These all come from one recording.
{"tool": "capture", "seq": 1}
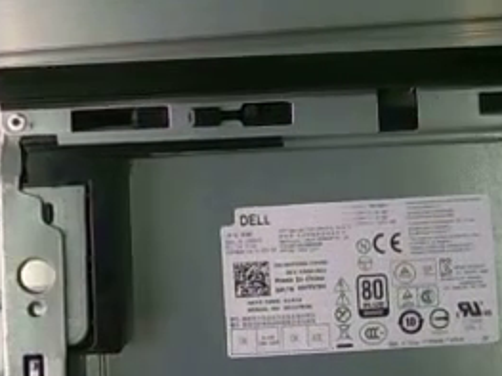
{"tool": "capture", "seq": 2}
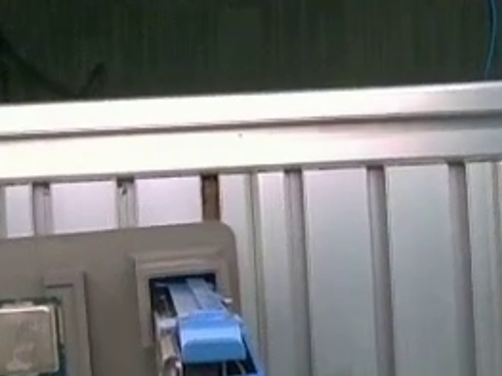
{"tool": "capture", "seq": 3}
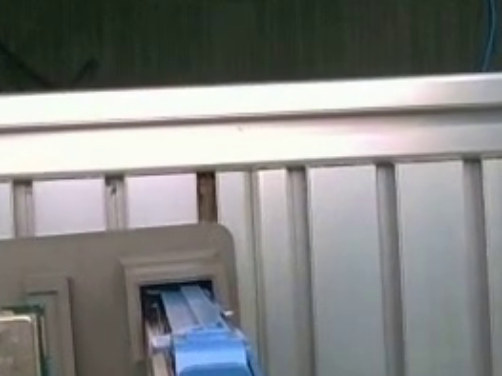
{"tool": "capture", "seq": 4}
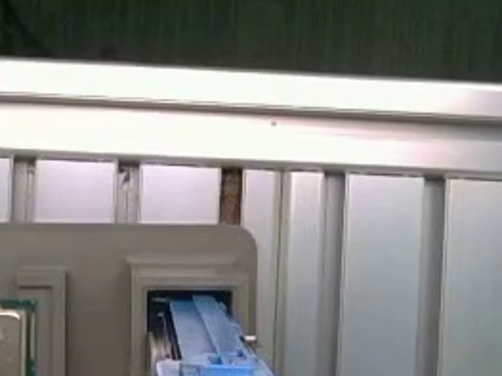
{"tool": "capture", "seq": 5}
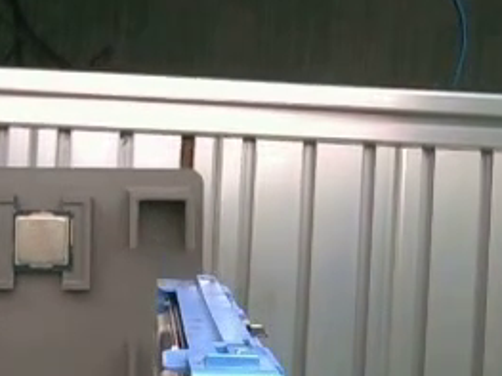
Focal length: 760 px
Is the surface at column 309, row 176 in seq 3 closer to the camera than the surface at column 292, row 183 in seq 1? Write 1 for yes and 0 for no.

0

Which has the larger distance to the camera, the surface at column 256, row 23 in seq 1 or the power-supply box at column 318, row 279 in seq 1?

the surface at column 256, row 23 in seq 1

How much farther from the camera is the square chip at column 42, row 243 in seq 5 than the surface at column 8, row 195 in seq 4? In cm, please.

17.3 cm

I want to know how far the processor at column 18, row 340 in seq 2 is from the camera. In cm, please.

32.3 cm

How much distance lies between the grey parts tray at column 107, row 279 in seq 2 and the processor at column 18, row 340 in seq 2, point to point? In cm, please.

4.8 cm

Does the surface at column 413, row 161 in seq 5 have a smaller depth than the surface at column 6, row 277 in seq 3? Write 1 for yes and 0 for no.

0

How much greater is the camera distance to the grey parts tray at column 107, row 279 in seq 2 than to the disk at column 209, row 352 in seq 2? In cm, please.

14.5 cm

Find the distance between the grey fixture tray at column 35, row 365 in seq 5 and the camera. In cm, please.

46.3 cm

